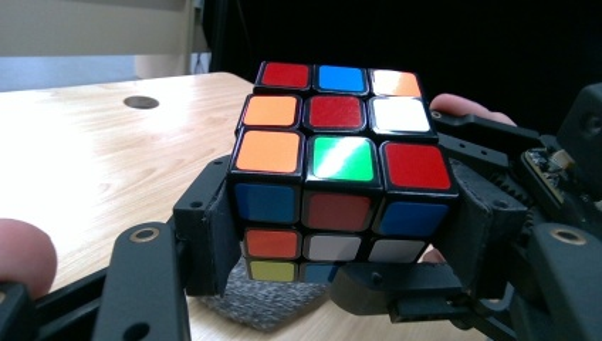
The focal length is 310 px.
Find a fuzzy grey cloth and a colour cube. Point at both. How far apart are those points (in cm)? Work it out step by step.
Fuzzy grey cloth: at (261, 304), depth ~ 21.9 cm
Colour cube: at (344, 191), depth ~ 7.8 cm
Gap across the image ~ 9.8 cm
Depth gap = 21.9 - 7.8 = 14.1 cm
Straight-line distance = sqrt(gap across the image**2 + depth gap**2) = sqrt(9.8**2 + 14.1**2) = 17.2 cm
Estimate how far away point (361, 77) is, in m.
0.12
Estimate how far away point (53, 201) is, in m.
0.27
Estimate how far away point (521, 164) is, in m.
0.14
